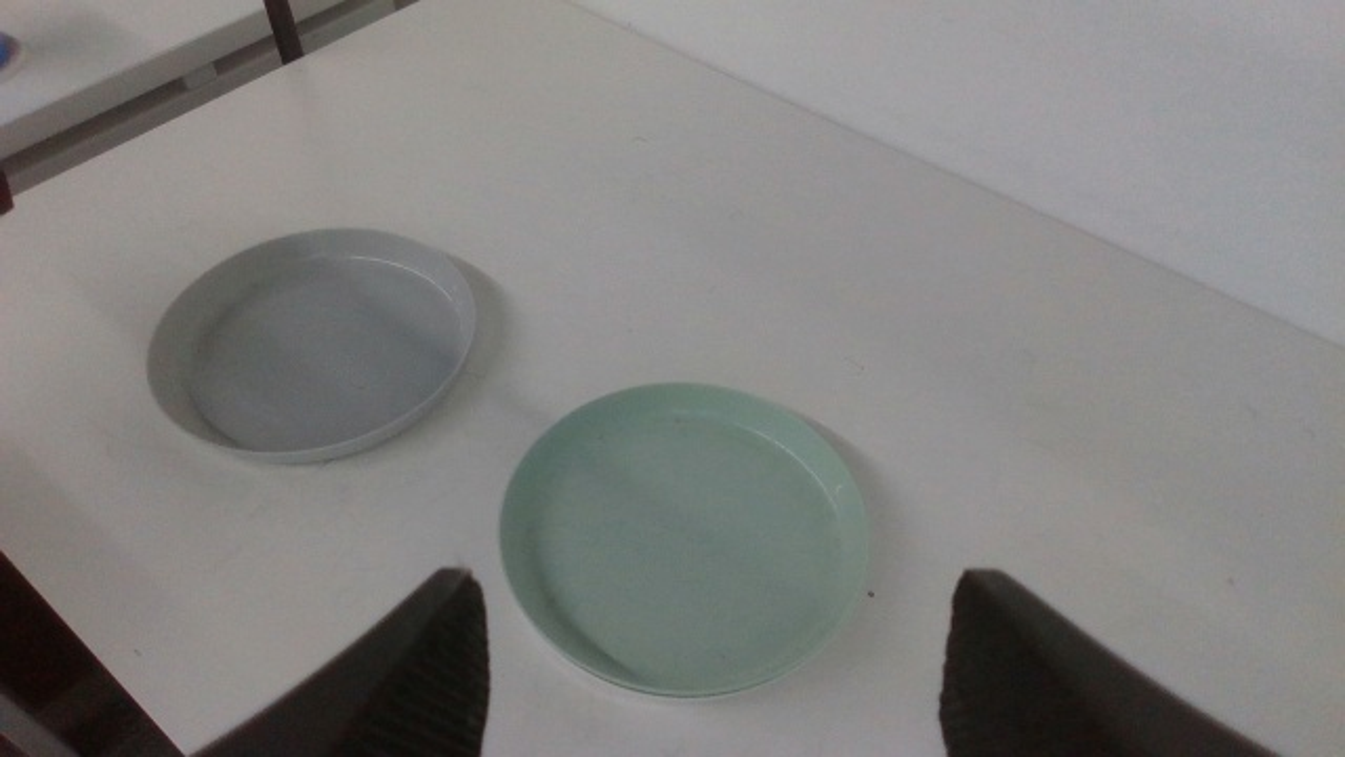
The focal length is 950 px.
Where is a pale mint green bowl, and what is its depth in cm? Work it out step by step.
Location: (684, 530)
Opposite edges: (501, 540), (868, 540)
Size in pixels = 868 − 501 = 367 px
Actual size ≈ 18.5 cm
Distance from the camera = focal length × actual size / size in pixels = 950 × 18.5 / 367 = 47.9 cm
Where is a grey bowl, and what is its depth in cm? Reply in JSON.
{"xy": [316, 341], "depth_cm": 58.0}
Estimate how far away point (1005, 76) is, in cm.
63.6
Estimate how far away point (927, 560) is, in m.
0.483
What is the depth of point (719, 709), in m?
0.430
